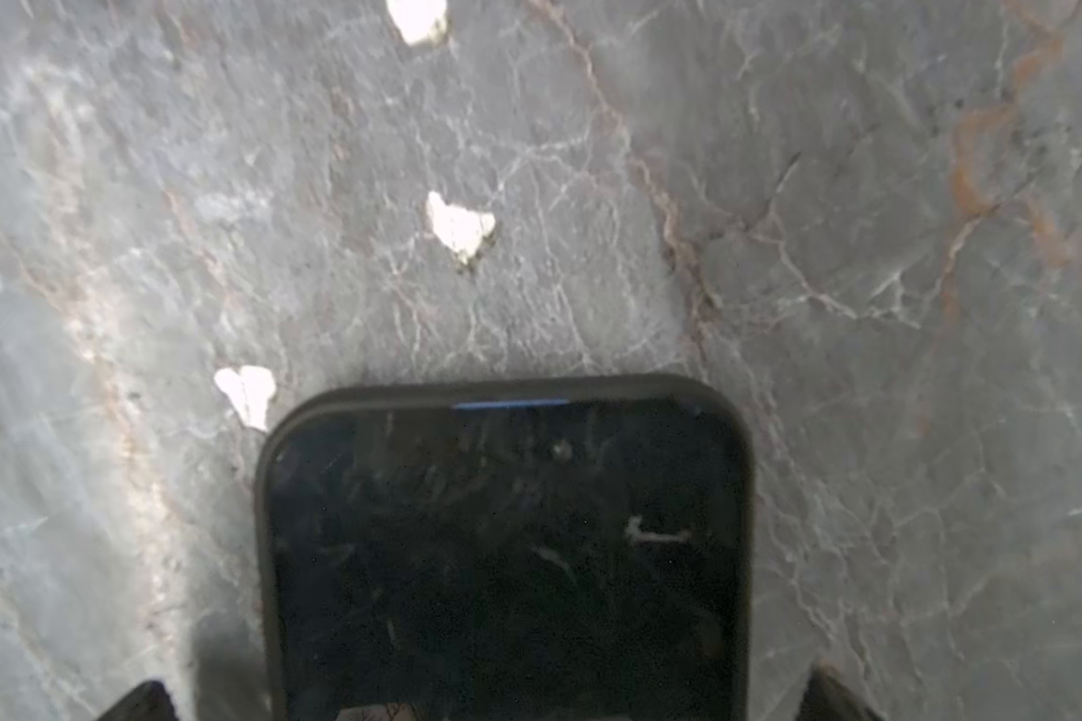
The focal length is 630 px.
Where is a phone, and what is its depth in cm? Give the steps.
Location: (504, 541)
Opposite edges: (268, 657), (746, 657)
Size in the image = 746 - 268 = 478 px
Physical size: about 7.3 cm
Depth = focal length * physical size / size in the image = 630 * 7.3 / 478 = 9.6 cm
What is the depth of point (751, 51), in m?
0.098
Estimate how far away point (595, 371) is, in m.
0.102
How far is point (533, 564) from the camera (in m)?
0.093
